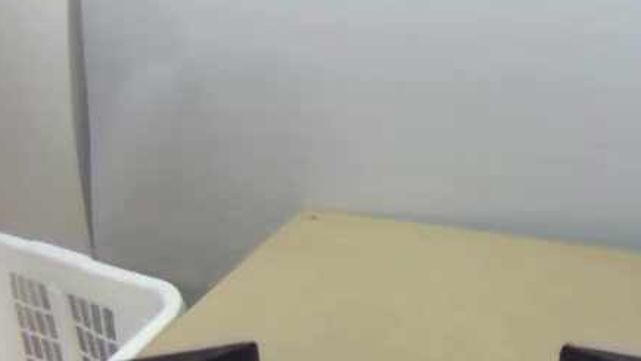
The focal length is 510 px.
Input: Estimate the distance from the camera to the point at (473, 139). Answer in a sentence.
Output: The point at (473, 139) is at a depth of 0.551 metres.
Input: Estimate the distance from the camera to the point at (192, 47). Answer in a sentence.
Output: The point at (192, 47) is at a depth of 0.636 metres.
Input: Estimate the distance from the camera to the point at (311, 230). Answer in a sentence.
Output: The point at (311, 230) is at a depth of 0.577 metres.
Input: Estimate the distance from the camera to the point at (615, 11). Answer in a sentence.
Output: The point at (615, 11) is at a depth of 0.461 metres.
Input: Estimate the distance from the camera to the point at (473, 289). Answer in a sentence.
Output: The point at (473, 289) is at a depth of 0.438 metres.
Input: Estimate the distance from the camera to the point at (252, 62). Answer in a sentence.
Output: The point at (252, 62) is at a depth of 0.612 metres.
